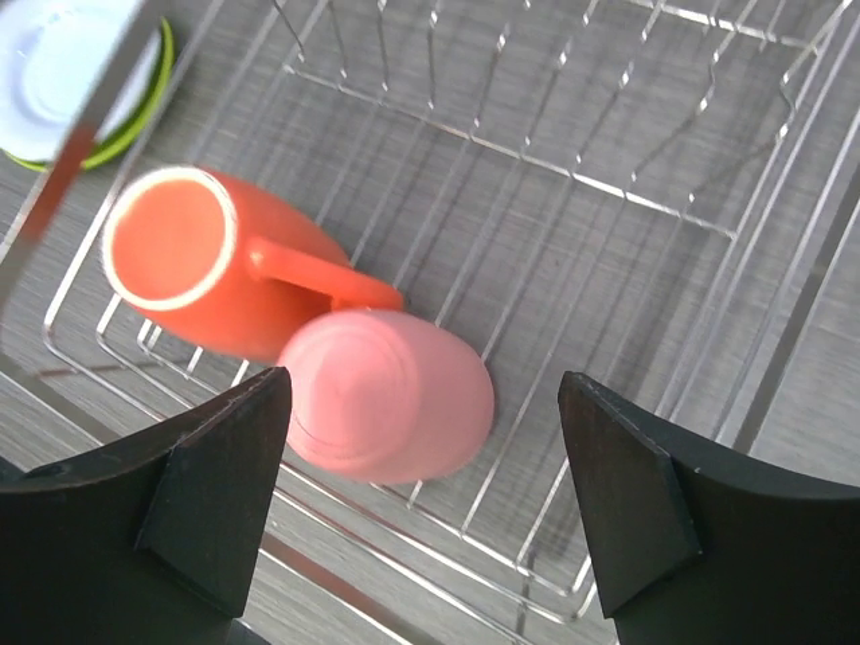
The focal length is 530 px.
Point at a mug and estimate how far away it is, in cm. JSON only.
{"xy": [207, 254], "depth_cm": 19.3}
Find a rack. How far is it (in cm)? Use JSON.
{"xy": [569, 174], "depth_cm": 30.6}
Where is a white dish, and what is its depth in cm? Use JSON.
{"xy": [58, 43], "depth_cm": 38.4}
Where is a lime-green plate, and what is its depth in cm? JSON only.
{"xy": [124, 137], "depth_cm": 34.8}
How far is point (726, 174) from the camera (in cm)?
28.9
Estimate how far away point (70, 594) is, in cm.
6.3
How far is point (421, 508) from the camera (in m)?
0.29
